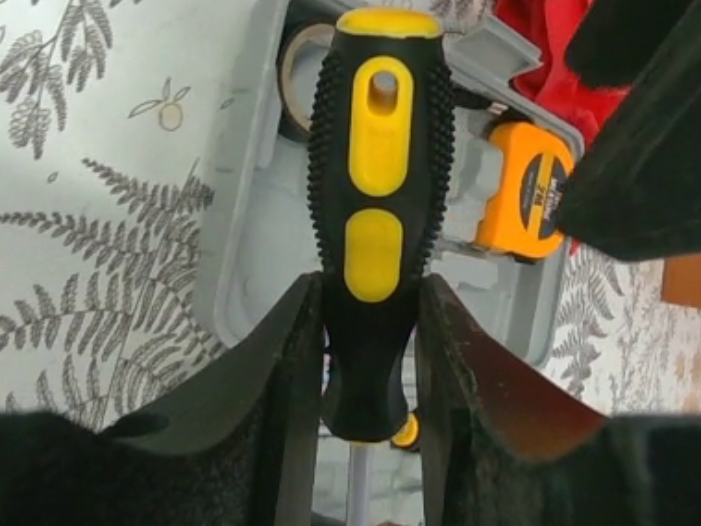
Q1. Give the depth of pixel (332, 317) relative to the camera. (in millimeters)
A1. About 138 mm.

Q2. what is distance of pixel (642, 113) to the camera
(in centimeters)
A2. It's roughly 8 cm from the lens.

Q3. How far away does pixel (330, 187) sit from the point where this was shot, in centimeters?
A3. 12 cm.

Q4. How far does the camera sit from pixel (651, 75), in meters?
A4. 0.08 m, roughly.

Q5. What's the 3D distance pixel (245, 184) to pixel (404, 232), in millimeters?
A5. I'd say 102 mm.

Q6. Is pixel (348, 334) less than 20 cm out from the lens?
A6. Yes.

